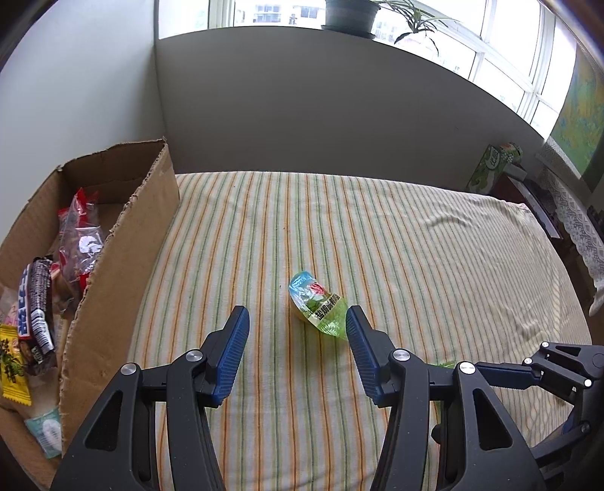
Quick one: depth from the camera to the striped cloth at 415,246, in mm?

Estimated at 193 mm.

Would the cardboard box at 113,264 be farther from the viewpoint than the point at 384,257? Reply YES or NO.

NO

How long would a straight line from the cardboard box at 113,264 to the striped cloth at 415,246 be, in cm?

About 22.8 cm.

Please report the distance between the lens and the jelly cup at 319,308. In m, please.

It's about 0.128 m away.

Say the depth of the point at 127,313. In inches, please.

4.4 in, roughly.

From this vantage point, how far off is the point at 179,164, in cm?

Approximately 62.8 cm.

